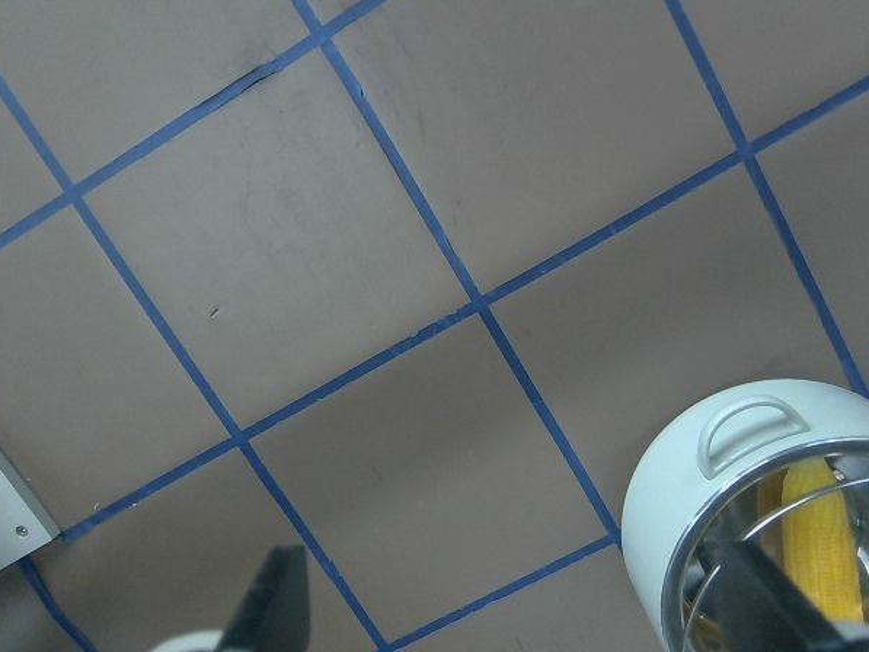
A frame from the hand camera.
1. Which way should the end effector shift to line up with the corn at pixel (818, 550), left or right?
Looks like right.
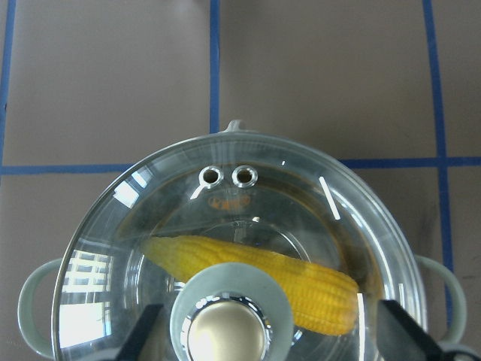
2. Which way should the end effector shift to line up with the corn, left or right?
Looks like right.
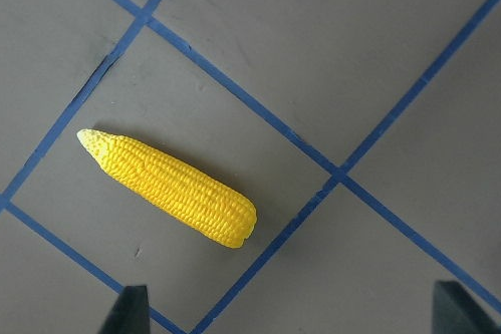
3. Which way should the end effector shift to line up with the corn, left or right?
Looks like left.
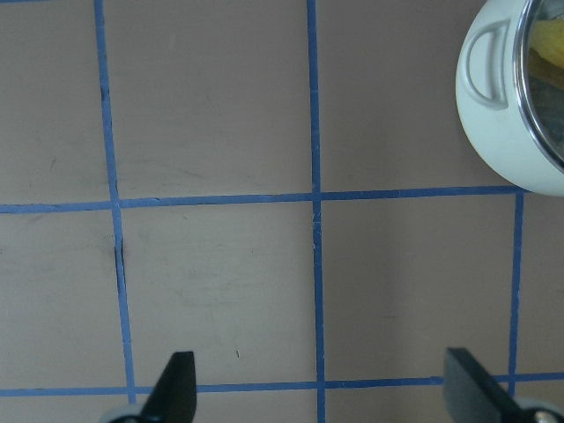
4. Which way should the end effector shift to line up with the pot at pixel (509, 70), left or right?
Looks like right.
